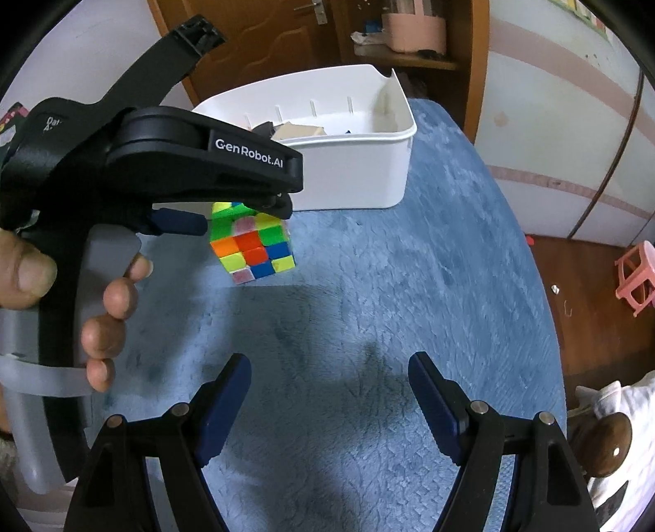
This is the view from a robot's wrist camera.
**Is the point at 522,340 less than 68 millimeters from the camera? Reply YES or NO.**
NO.

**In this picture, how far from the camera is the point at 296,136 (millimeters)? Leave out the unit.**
219

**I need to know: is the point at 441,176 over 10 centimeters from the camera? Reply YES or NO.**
YES.

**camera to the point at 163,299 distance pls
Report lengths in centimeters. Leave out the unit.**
21.7

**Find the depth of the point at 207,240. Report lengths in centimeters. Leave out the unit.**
24.7

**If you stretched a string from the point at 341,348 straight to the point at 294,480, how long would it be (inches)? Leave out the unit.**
3.9

